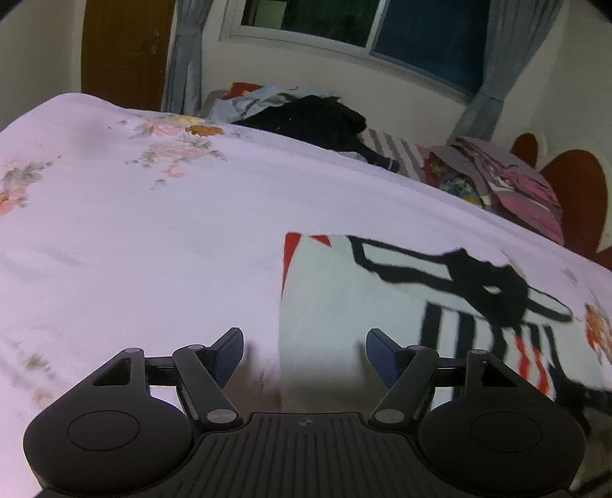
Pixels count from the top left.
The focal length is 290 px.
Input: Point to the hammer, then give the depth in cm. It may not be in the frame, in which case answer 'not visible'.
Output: not visible
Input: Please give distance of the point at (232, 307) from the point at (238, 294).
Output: 1.4 cm
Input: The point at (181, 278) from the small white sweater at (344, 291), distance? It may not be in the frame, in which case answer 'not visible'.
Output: 13.1 cm
